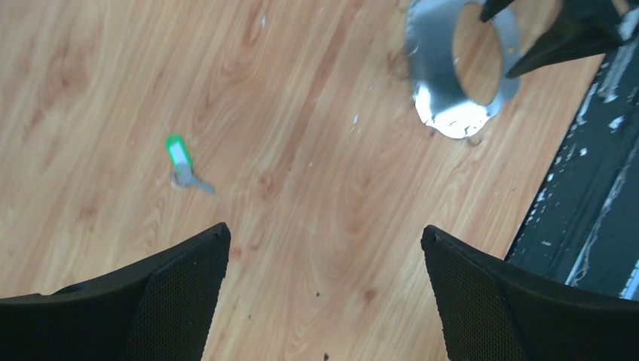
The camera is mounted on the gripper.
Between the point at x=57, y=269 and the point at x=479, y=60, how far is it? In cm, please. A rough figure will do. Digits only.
55
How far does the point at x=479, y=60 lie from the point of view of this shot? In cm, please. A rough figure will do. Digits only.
35
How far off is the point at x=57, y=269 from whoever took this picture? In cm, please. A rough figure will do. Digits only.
40
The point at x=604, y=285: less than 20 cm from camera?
No.
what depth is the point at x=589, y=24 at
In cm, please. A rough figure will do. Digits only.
20
